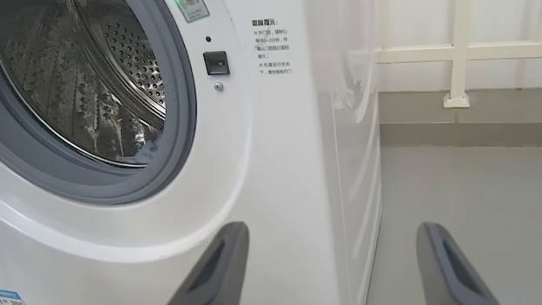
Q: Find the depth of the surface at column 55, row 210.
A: 55.8 cm
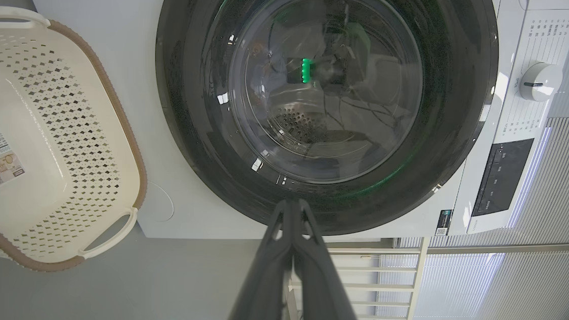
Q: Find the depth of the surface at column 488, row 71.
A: 27.8 cm
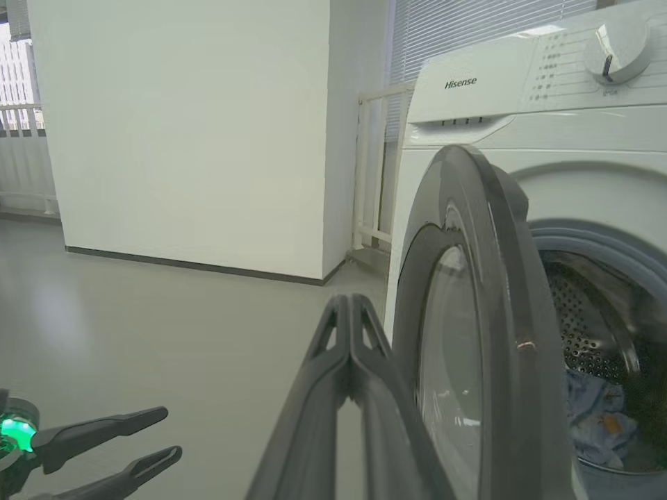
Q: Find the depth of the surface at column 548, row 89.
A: 28.7 cm
